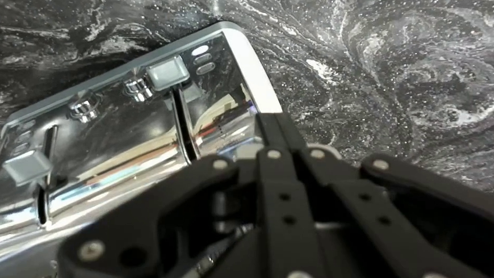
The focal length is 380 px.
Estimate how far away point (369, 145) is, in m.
0.532
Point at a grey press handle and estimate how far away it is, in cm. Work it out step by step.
Pixel: (168, 73)
Edges: (151, 80), (184, 64)
Size in the image = sqrt((184 - 151)^2 + (80 - 64)^2) = 37 px
Actual size ≈ 3.2 cm
Depth = focal length * actual size / size in the image = 380 * 3.2 / 37 = 32.9 cm
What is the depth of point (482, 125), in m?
0.542
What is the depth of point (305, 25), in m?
0.418
